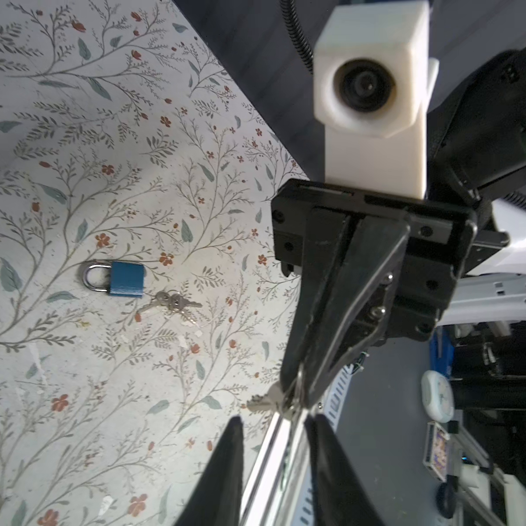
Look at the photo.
tool tip to the blue padlock along axis ... 9.4 inches
